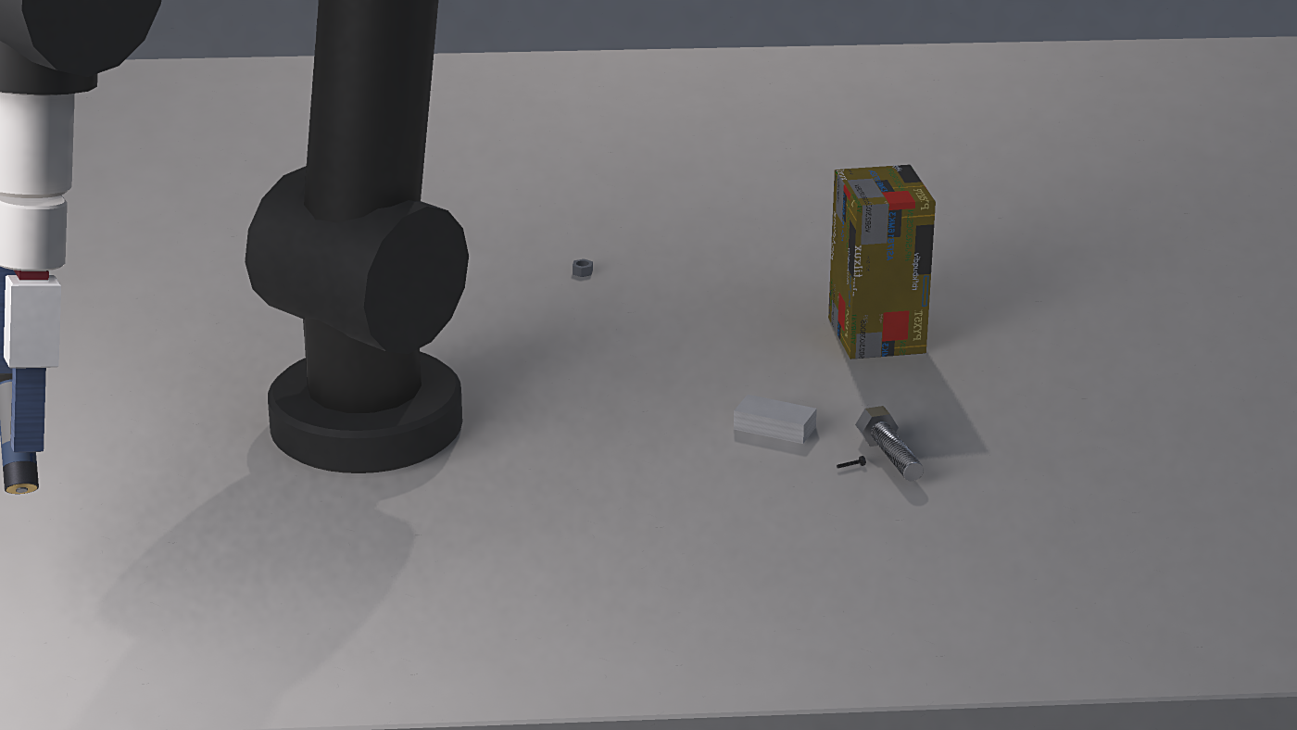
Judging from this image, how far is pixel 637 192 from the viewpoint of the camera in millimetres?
2223

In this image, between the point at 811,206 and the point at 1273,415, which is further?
the point at 811,206

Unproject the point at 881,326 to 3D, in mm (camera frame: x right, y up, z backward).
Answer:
(181, 30, -1928)

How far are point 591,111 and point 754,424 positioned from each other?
2.127 ft

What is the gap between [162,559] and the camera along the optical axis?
5.498 feet

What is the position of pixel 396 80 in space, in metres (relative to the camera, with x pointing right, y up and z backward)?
(-0.172, 0.194, -1.694)

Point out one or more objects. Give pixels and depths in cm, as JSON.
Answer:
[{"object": "nut", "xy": [582, 268], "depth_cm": 206.3}, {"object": "block", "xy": [774, 419], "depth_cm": 181.9}]

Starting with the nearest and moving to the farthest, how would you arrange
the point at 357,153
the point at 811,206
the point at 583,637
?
the point at 583,637, the point at 357,153, the point at 811,206

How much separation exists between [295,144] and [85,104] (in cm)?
23.7

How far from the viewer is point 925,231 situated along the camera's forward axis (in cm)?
189.6

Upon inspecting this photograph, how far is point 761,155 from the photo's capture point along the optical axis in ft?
7.54

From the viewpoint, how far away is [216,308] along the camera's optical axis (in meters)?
2.01

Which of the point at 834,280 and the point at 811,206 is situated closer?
the point at 834,280

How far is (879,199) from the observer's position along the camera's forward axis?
1.89m

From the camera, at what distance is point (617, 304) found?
2022mm

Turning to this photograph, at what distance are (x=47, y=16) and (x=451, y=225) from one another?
0.40 metres

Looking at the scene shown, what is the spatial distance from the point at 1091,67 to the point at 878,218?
70.4 centimetres

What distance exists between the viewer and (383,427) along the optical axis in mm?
1766
